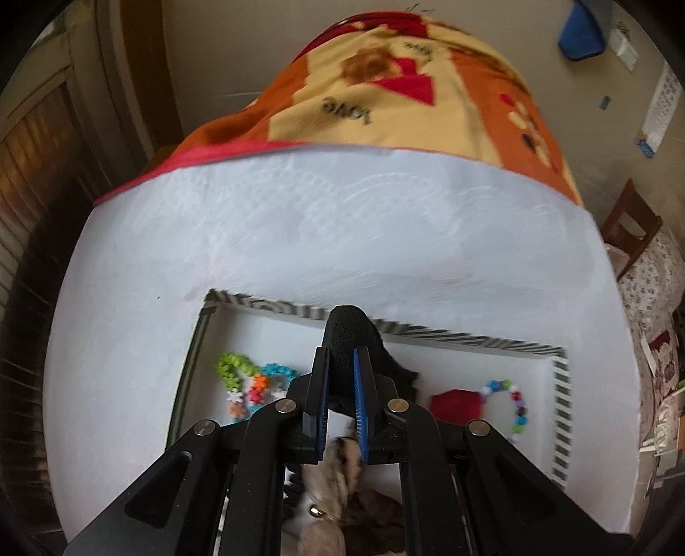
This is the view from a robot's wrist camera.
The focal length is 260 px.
Find the depth of the spot at (165, 386).
A) 17cm B) 8cm C) 4cm D) 2cm
A
ok so the spot at (159, 235) and the spot at (361, 415), which one is further away from the camera in this shot
A) the spot at (159, 235) B) the spot at (361, 415)
A
What's the distance from my viewpoint to the spot at (481, 396)?
A) 38cm B) 18cm C) 26cm D) 55cm
B
What's the 3D distance the spot at (481, 396) to the spot at (267, 433)?
A) 18cm B) 29cm C) 45cm
A
For the spot at (267, 433) and the spot at (212, 150), which is farther from the camera?
A) the spot at (212, 150) B) the spot at (267, 433)
A
